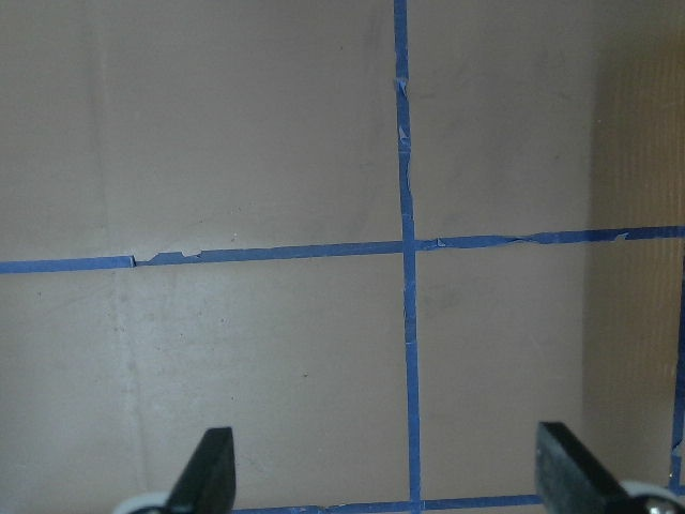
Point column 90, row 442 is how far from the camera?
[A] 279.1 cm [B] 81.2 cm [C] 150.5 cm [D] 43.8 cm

D

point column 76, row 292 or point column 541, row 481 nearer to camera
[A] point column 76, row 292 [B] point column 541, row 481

B

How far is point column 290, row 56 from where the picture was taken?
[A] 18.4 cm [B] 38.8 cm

B

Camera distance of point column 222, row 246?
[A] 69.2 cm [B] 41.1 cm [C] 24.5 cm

B

